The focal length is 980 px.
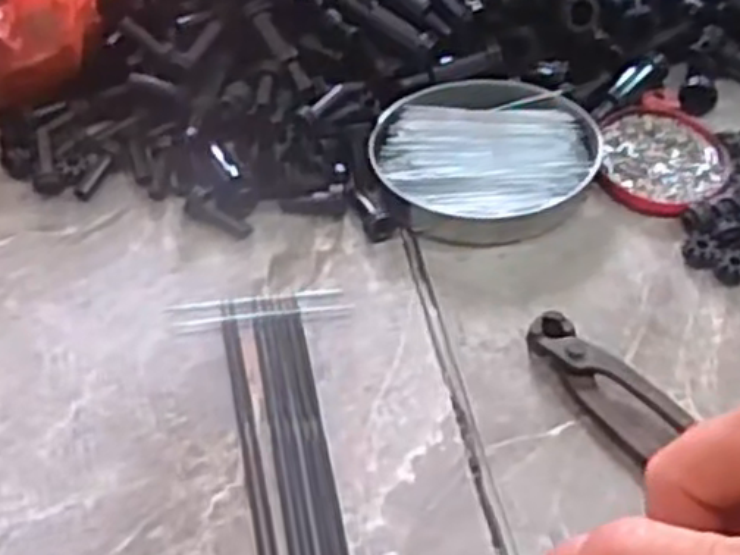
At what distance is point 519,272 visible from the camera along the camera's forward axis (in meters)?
0.55

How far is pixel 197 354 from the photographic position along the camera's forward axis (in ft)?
1.66

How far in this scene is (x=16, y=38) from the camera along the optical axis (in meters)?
0.56

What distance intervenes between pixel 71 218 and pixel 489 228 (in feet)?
0.77

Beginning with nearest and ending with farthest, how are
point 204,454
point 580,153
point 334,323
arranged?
point 204,454 → point 334,323 → point 580,153

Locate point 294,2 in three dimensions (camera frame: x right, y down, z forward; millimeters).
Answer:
(-46, -169, 603)

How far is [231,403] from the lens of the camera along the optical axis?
48.7cm

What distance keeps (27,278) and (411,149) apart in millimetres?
227

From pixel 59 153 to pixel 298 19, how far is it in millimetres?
166

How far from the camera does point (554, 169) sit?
575 millimetres

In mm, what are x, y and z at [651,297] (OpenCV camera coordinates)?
(155, 11, 541)

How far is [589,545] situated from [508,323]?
0.33 m

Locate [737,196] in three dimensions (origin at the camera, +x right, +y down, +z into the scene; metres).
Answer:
(0.213, -0.047, 0.568)

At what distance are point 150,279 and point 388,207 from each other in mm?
140

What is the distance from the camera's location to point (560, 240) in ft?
1.85

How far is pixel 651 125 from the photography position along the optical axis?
610mm

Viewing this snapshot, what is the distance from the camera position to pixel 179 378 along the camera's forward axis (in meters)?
0.49

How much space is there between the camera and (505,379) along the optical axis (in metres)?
0.50

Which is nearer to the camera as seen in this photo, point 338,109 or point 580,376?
point 580,376

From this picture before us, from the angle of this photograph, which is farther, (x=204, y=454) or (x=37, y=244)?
(x=37, y=244)

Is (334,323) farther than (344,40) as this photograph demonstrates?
No

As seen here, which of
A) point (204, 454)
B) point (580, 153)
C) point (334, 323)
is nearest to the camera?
point (204, 454)

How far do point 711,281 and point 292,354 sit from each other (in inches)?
9.28
